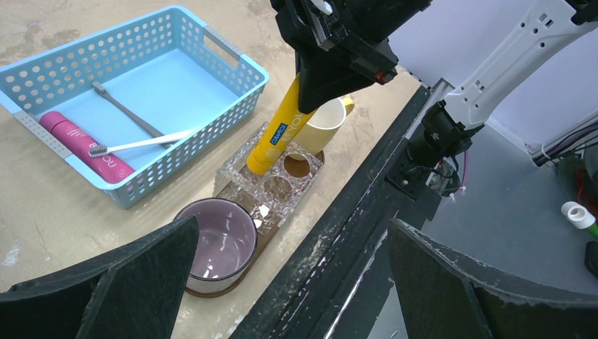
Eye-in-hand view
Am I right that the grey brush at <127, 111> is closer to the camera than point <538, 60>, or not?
no
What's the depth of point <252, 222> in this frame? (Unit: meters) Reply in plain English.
The range from the camera to point <252, 222> is 0.346 metres.
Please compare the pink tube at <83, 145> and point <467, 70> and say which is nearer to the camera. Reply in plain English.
Between point <467, 70> and the pink tube at <83, 145>, the nearer to the camera turns out to be the pink tube at <83, 145>.
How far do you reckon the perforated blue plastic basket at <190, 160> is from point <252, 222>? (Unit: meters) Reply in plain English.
Taking depth into account, the perforated blue plastic basket at <190, 160> and point <252, 222> are 0.189 metres apart.
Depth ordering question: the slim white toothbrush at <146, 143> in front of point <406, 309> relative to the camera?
no
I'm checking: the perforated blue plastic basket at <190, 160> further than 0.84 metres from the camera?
no
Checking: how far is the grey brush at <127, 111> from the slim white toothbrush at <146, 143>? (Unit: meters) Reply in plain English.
The direct distance between the grey brush at <127, 111> and the slim white toothbrush at <146, 143> works out to 0.077 metres.
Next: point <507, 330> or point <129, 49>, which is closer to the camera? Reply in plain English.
Between point <507, 330> and point <129, 49>, the one that comes first in depth is point <507, 330>.
